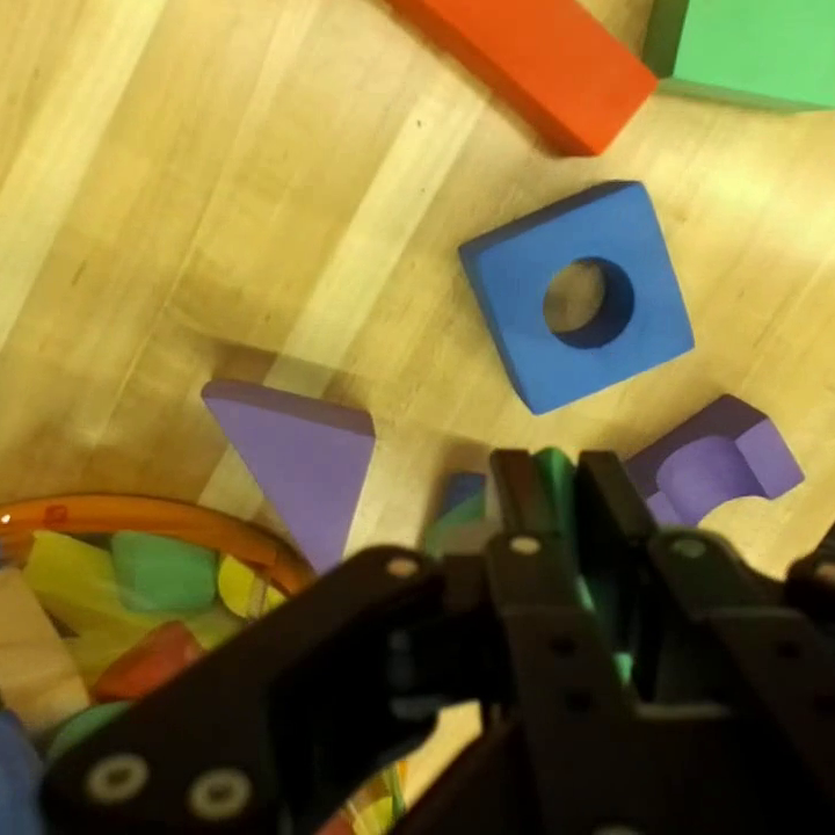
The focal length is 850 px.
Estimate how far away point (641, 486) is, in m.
0.40
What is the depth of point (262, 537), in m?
0.39
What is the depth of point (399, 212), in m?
0.37
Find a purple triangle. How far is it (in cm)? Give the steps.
Position in the image: (299, 438)
Endpoints: (258, 483), (365, 413)
Size in pixels = sqrt((365 - 258)^2 + (483 - 413)^2) = 128 px
Physical size ≈ 5.6 cm
Depth = focal length * physical size / size in pixels = 850 * 5.6 / 128 = 37.2 cm
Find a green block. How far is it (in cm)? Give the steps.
Position in the image: (166, 570)
Endpoints: (114, 570), (216, 577)
Size in pixels = sqrt((216 - 114)^2 + (577 - 570)^2) = 102 px
Physical size ≈ 4.1 cm
Depth = focal length * physical size / size in pixels = 850 * 4.1 / 102 = 34.2 cm
